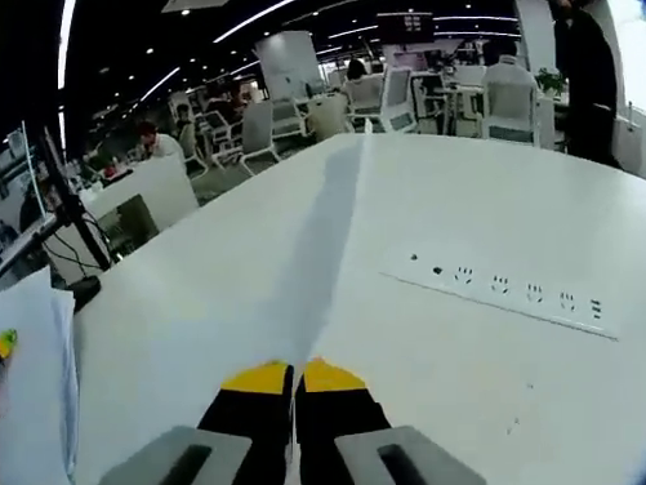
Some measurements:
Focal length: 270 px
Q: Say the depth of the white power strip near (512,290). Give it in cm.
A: Estimated at 22.0 cm.
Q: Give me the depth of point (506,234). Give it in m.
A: About 0.292 m.
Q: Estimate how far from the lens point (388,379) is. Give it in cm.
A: Maybe 18.3 cm.
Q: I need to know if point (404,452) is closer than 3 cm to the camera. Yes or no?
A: No.
